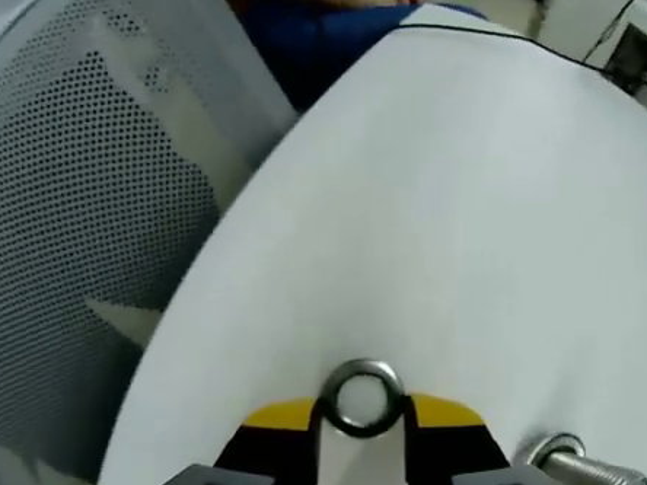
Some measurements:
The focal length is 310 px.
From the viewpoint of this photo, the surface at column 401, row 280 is 13.9 cm away.
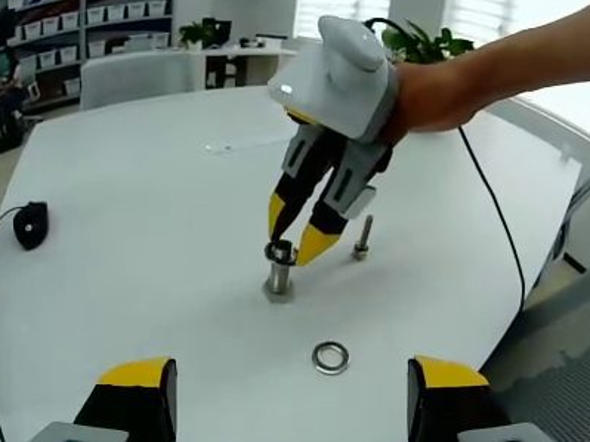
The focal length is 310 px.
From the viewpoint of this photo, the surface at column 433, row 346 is 28.8 cm away.
